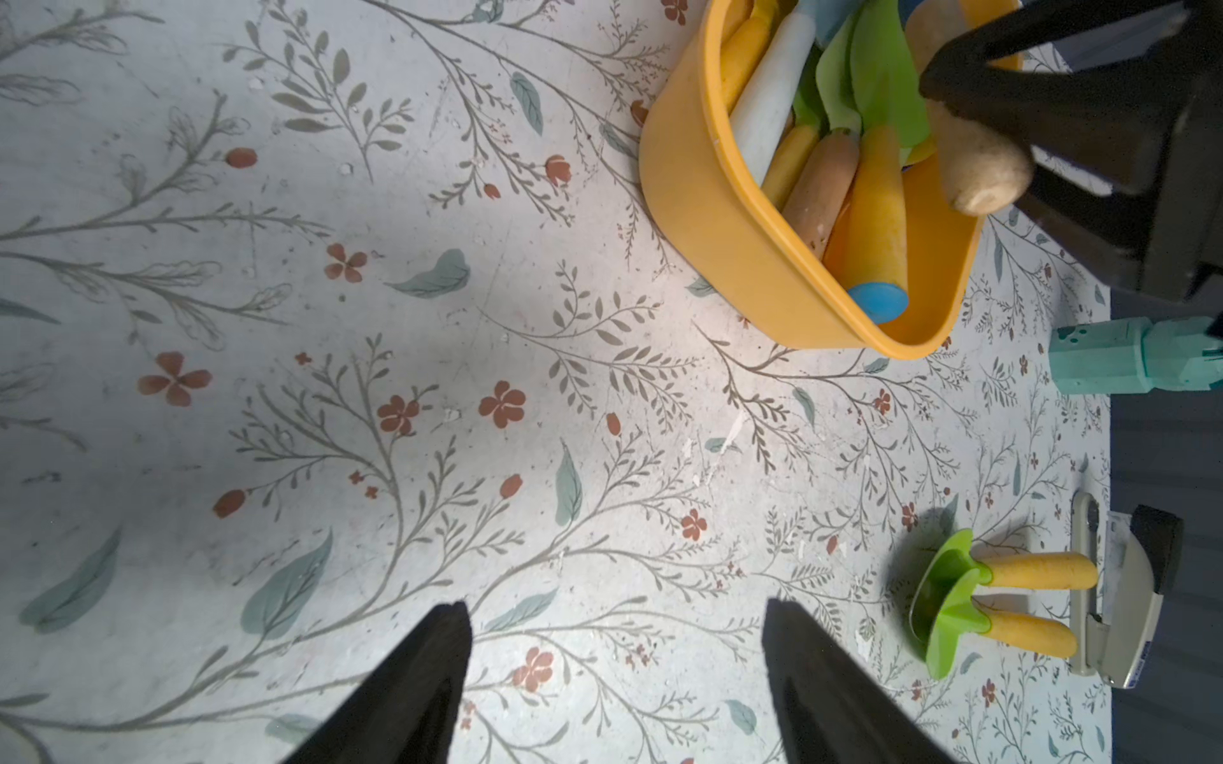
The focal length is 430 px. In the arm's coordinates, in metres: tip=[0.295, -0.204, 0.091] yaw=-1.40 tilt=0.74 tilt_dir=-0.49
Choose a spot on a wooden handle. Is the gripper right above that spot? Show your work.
Wooden handle: pixel (1029, 632)
Going straight down, the gripper lands at: (511, 542)
Gap right in the picture ≈ 0.374 m
Gap up in the picture ≈ -0.099 m
Picture right, in the arm's axes = (cos(yaw), sin(yaw)) = (cos(-1.40), sin(-1.40)) = (0.170, -0.985)
Picture up, in the arm's axes = (-sin(yaw), cos(yaw)) = (0.985, 0.170)
Move = gap right × picture right + gap up × picture up = 0.374 × (0.170, -0.985) + (-0.099) × (0.985, 0.170) = (-0.034, -0.385) m
Target = tip + move = (0.295, -0.204) + (-0.034, -0.385) = (0.261, -0.589) m
Distance to move = √((-0.034)² + (-0.385)²) = 0.386 m
Lined up (within 0.02 m)? 0.386 ≥ 0.02, so no
